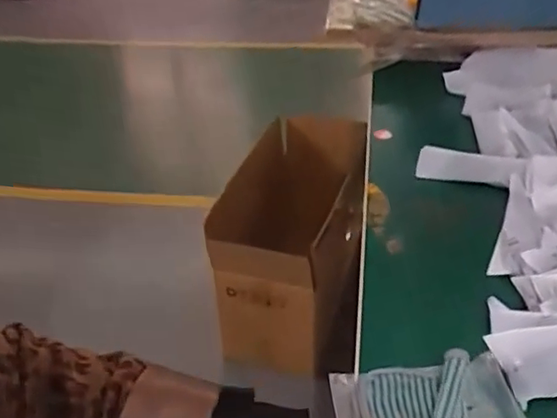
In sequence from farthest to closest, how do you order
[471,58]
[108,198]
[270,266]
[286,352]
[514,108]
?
[108,198] → [286,352] → [270,266] → [471,58] → [514,108]

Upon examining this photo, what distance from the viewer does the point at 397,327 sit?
0.712 meters

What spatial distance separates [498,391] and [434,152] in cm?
34.3

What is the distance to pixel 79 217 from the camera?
204.2 centimetres

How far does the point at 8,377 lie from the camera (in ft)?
1.136

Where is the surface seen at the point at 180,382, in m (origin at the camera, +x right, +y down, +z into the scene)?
(-0.068, 0.121, 0.402)

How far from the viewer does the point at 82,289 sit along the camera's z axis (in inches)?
86.39

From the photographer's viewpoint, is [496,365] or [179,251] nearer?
[496,365]

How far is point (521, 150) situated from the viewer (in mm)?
740

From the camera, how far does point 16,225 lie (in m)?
2.020

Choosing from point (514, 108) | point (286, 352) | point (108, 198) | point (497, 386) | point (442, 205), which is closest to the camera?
point (497, 386)

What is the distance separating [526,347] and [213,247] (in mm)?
808

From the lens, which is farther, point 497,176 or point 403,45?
point 403,45

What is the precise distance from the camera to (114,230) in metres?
2.080

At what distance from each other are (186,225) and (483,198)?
148.8 centimetres

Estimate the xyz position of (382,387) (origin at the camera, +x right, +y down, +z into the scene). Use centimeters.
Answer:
(8.4, 14.4, 46.6)

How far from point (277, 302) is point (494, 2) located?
0.723 m

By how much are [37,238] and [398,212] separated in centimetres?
166.1

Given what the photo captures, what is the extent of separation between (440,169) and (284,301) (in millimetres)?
637

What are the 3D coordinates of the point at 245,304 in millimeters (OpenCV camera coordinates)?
(-75, 217, 1316)

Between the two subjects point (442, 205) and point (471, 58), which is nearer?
point (442, 205)

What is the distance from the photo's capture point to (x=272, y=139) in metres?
1.384

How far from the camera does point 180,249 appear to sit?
2.128 m
